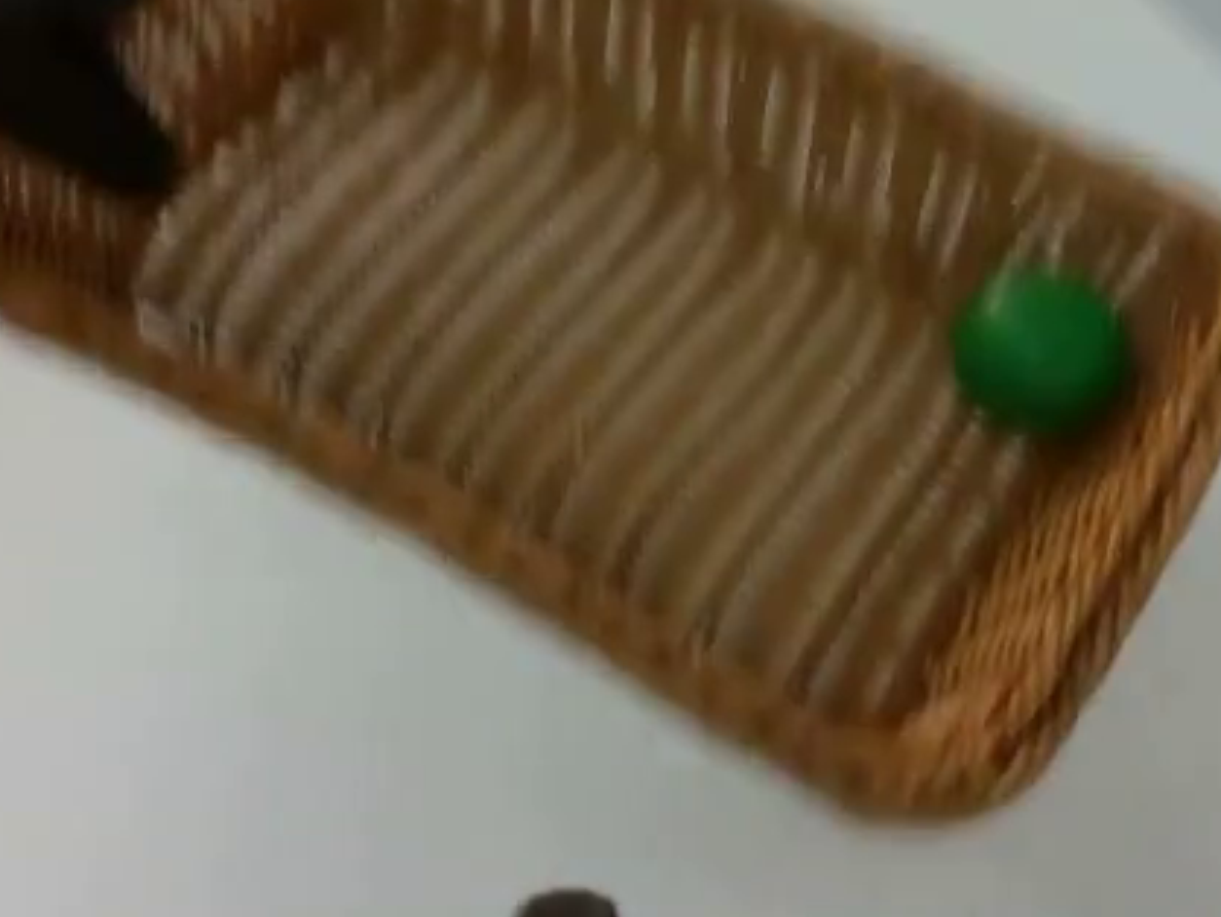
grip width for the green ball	4.7cm
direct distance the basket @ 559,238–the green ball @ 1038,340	14.3cm
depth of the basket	51.9cm
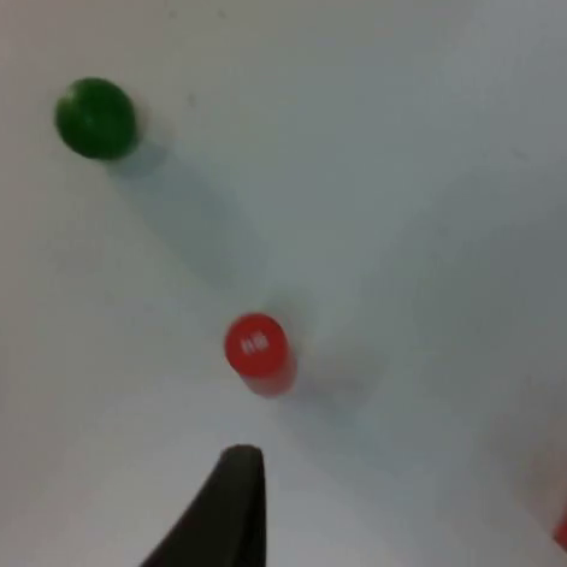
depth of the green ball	38.7cm
